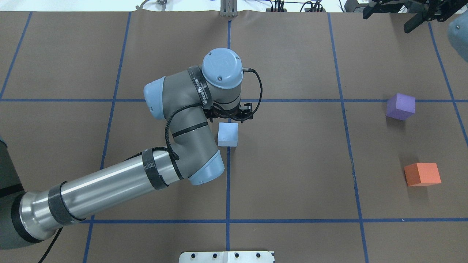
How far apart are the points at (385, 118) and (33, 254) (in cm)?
116.5
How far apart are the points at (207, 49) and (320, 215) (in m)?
0.703
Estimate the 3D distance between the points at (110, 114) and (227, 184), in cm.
46.4
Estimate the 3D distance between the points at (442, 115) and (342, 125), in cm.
36.0
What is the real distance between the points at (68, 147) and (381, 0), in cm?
92.1
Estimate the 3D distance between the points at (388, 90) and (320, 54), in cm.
27.6
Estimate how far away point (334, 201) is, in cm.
78.3
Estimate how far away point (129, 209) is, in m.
0.765
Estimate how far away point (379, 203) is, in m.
0.786
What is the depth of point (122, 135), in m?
0.850
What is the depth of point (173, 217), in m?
0.761
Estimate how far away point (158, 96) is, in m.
0.470
